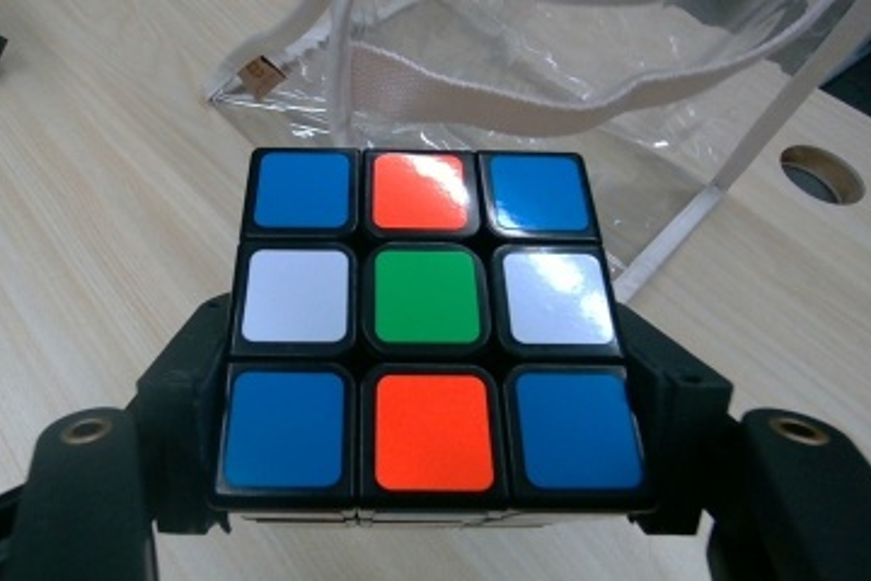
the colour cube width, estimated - 0.057 m
